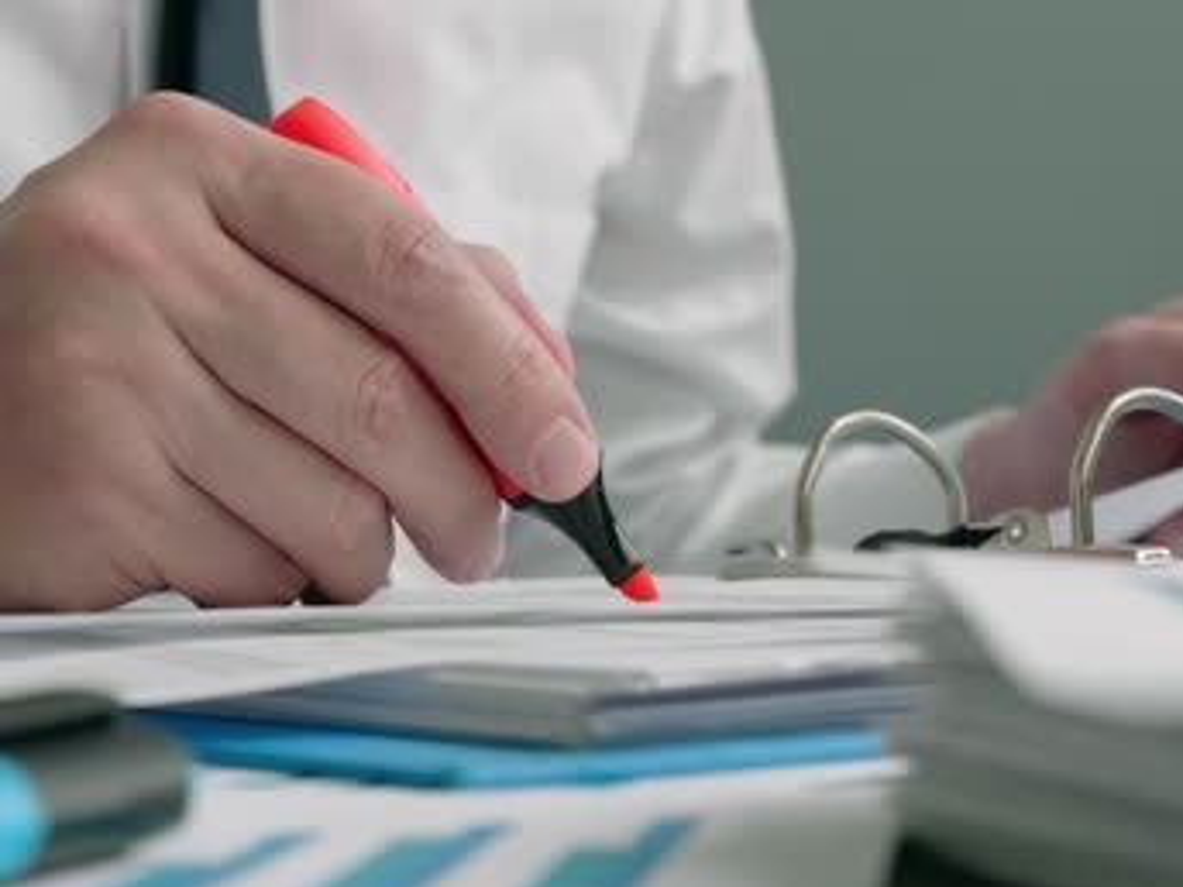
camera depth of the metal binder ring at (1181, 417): 75.8 centimetres
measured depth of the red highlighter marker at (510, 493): 63.2 centimetres
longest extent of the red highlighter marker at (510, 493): 12.3 centimetres
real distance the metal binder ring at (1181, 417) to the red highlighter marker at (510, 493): 20.0 centimetres
